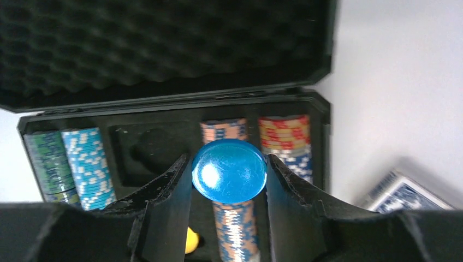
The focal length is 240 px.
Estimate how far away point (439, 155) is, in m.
0.222
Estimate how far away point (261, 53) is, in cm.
18.2
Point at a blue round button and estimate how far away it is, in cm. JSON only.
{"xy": [229, 162], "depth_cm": 14.7}
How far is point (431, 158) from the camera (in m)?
0.224
